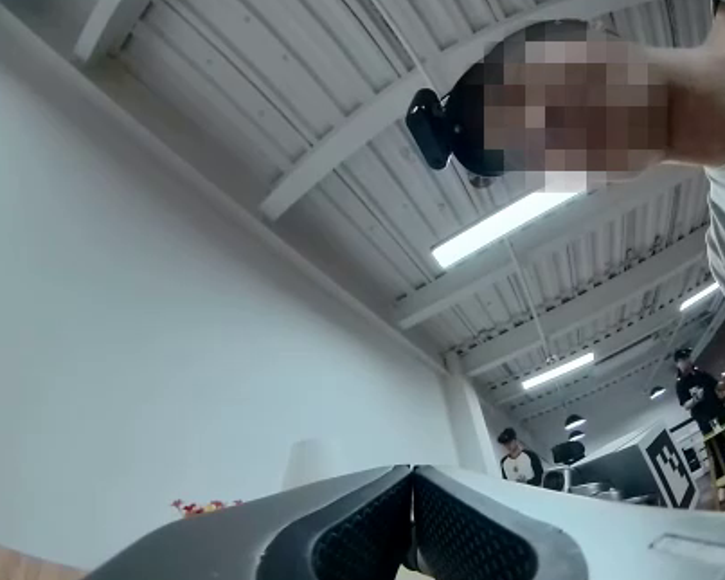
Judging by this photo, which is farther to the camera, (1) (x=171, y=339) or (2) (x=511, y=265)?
(2) (x=511, y=265)

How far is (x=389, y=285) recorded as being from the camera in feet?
8.753

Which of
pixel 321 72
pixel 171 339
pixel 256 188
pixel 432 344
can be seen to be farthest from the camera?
pixel 432 344

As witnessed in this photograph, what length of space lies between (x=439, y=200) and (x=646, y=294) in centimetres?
344.6

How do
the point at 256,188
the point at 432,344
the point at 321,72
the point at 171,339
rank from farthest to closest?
the point at 432,344 → the point at 256,188 → the point at 321,72 → the point at 171,339

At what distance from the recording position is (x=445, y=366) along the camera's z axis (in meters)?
3.227

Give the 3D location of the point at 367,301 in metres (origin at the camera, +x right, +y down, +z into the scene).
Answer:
(0.046, 0.103, 2.414)

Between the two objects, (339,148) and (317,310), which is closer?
(339,148)

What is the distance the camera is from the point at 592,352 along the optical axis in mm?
3092

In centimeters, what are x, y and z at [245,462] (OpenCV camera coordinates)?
(-54.3, 74.9, 104.1)

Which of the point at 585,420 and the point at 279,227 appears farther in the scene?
the point at 585,420

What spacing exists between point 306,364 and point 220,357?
0.561 meters

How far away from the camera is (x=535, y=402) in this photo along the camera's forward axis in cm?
377.7

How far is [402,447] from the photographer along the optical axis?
1.918 m

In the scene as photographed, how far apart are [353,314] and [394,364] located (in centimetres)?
63.4

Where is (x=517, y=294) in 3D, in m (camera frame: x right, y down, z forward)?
(1.746, 0.025, 2.778)

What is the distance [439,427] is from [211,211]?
277.3 cm

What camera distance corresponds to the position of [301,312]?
1853 mm

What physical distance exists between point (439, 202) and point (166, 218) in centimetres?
184.8

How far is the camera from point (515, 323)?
314.9 centimetres

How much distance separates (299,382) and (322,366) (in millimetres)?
251

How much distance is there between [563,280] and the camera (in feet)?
8.578

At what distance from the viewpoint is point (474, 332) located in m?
3.220
